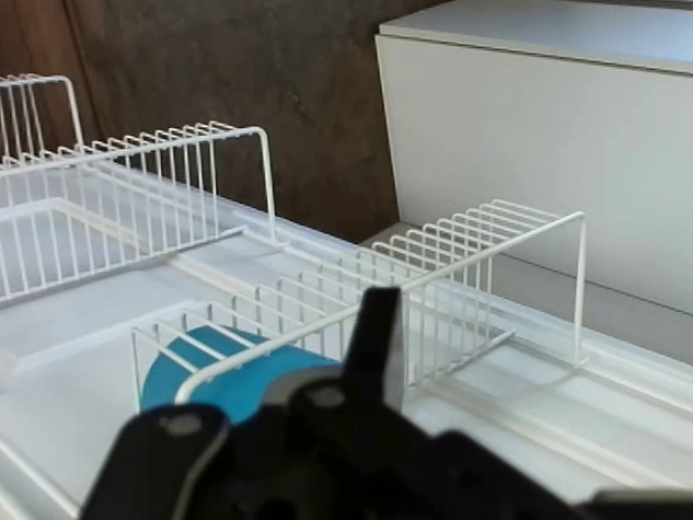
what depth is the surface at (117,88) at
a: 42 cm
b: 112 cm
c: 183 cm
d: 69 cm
b

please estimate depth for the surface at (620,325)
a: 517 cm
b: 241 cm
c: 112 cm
c

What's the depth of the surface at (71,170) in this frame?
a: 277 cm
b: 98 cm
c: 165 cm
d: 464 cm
b

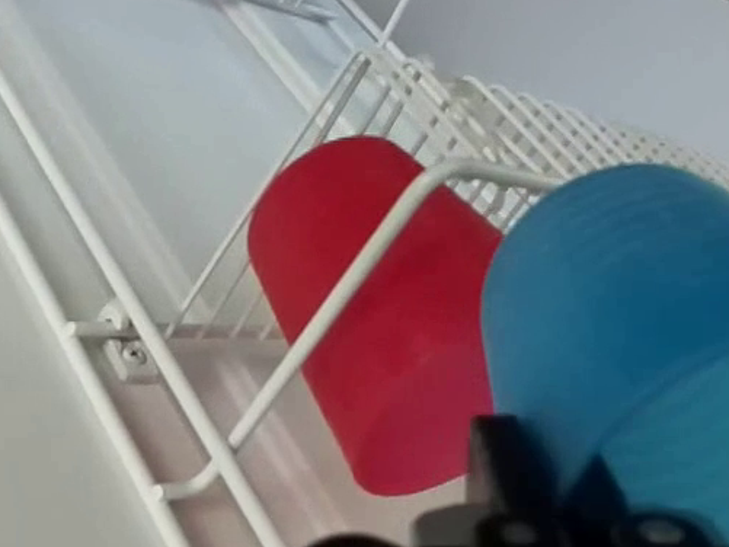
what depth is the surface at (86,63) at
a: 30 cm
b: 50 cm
b

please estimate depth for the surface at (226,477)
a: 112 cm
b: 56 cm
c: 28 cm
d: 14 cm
c

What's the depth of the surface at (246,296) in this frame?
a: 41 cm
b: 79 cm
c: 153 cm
a

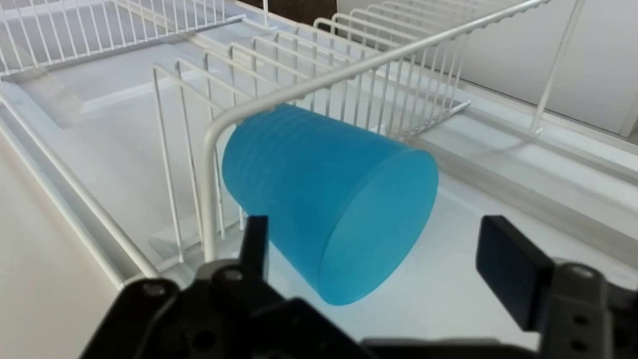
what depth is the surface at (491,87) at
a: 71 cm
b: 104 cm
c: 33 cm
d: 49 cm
b

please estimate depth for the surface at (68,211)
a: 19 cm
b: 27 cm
b

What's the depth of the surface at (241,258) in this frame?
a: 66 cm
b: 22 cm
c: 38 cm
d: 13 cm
d

